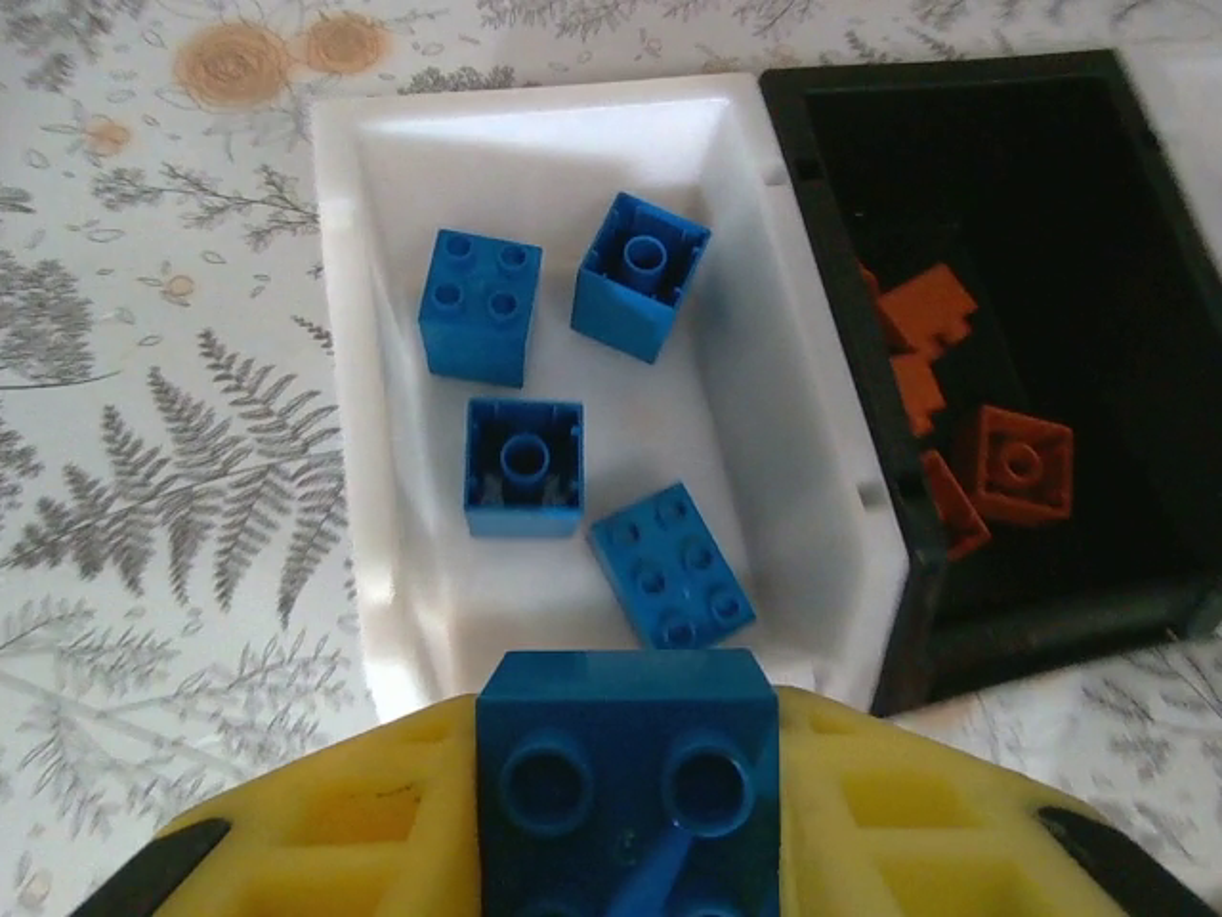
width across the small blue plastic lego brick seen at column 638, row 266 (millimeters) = 32
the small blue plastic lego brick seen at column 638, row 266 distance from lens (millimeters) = 234
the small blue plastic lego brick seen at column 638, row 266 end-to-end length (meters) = 0.046
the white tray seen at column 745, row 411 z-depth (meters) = 0.226
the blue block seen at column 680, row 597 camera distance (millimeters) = 217
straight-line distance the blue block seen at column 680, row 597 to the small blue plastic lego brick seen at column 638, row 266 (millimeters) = 103
